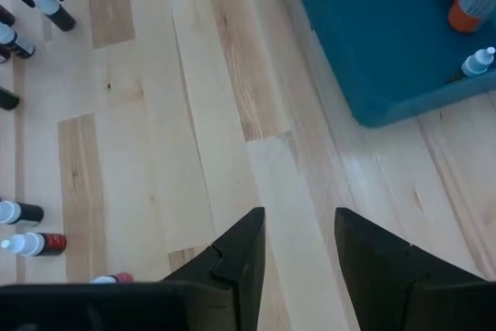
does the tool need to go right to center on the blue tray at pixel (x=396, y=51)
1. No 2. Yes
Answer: 2
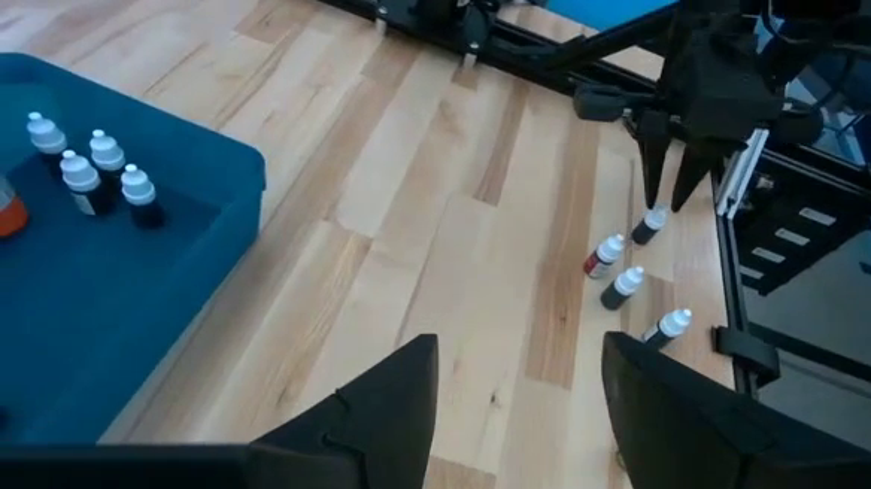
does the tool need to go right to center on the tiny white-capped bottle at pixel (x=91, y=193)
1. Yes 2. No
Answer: 2
